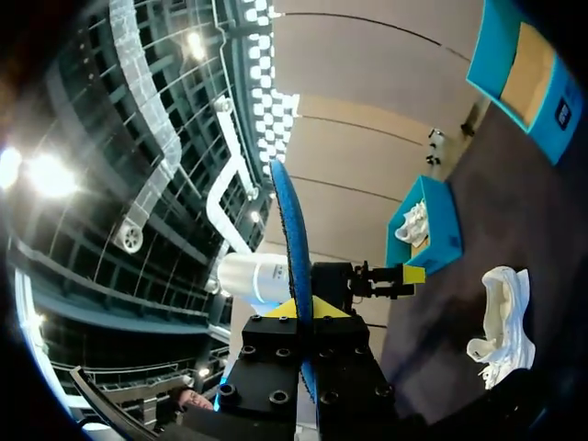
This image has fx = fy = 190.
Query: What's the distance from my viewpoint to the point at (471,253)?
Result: roughly 41.2 centimeters
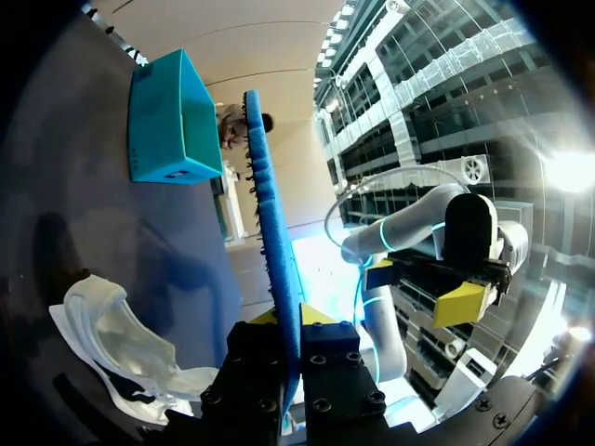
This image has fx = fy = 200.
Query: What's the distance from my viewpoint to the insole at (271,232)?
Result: roughly 6.9 centimeters
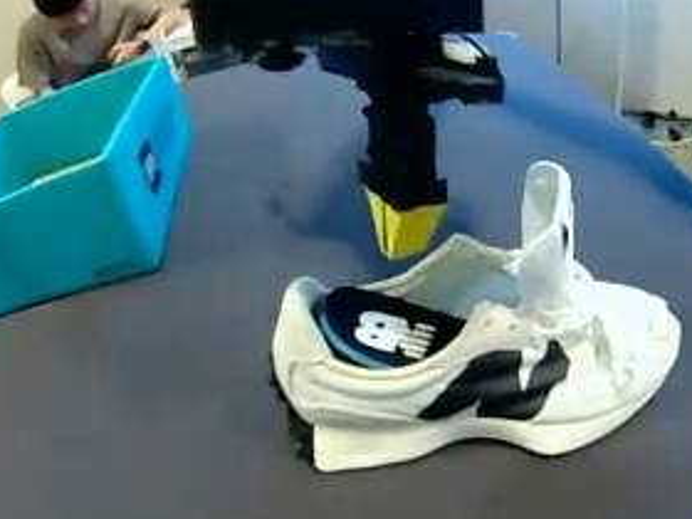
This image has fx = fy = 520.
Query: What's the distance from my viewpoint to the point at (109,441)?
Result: roughly 36.1 centimeters
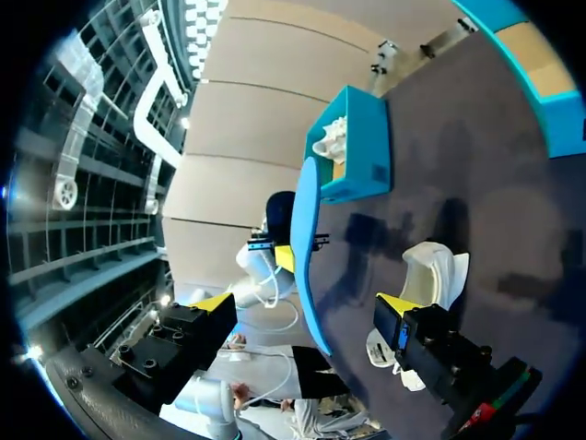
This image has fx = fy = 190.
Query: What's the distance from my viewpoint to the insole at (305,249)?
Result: roughly 19.3 centimeters
